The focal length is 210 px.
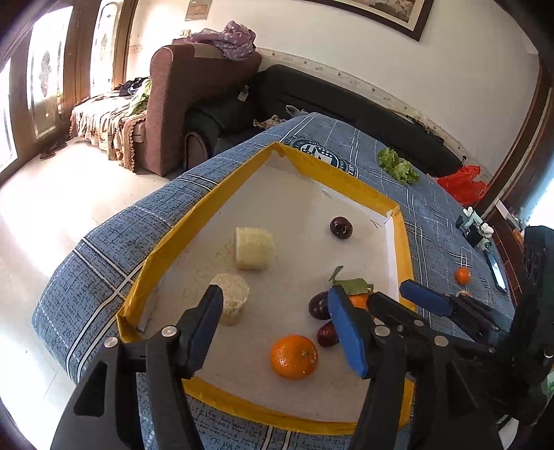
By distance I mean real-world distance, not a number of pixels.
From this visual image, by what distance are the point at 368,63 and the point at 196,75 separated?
1.26 metres

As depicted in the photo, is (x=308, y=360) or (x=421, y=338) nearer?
(x=421, y=338)

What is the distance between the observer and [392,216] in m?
0.30

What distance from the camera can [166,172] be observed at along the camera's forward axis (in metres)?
1.29

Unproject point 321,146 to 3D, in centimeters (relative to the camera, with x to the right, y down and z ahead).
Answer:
(10.2, -19.2, 43.8)

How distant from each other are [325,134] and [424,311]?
47.7cm

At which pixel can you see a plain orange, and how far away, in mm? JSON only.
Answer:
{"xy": [293, 357], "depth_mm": 125}

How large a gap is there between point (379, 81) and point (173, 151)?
1.61 metres

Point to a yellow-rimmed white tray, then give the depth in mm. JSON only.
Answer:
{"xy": [222, 204], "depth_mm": 226}

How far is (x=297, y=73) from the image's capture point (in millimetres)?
1262

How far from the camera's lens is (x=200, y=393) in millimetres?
86

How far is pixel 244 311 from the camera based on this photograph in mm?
166

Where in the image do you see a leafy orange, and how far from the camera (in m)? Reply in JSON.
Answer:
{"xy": [358, 299], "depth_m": 0.171}

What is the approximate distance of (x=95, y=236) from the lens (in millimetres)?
152

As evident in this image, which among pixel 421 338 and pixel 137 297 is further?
pixel 137 297

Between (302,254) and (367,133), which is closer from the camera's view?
(302,254)

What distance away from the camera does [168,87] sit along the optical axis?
836mm

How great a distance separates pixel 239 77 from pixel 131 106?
86.8cm

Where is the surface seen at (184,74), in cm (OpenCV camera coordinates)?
(-50.4, -87.2, 84.6)

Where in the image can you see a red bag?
(462, 185)

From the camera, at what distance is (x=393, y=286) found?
225 mm
